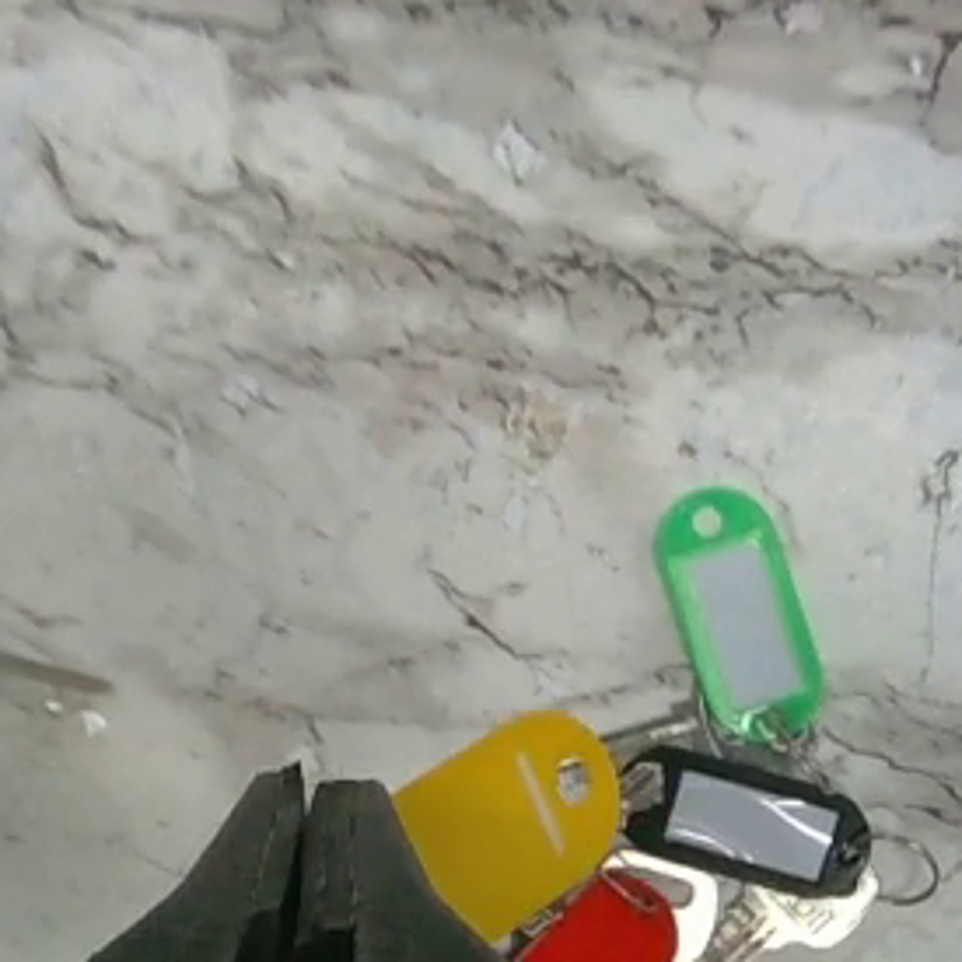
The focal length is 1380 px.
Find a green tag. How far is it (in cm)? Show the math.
Location: (736, 599)
Opposite edges: (699, 489), (781, 742)
Apparent size = √((781 - 699)² + (742 - 489)²) = 266 px
True size ≈ 5.0 cm
Distance from the camera = focal length · true size / apparent size = 1380 · 5.0 / 266 = 25.9 cm
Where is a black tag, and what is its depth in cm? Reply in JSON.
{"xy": [750, 823], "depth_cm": 25.9}
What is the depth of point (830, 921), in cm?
26.3
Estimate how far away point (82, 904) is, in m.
0.283
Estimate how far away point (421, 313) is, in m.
0.261
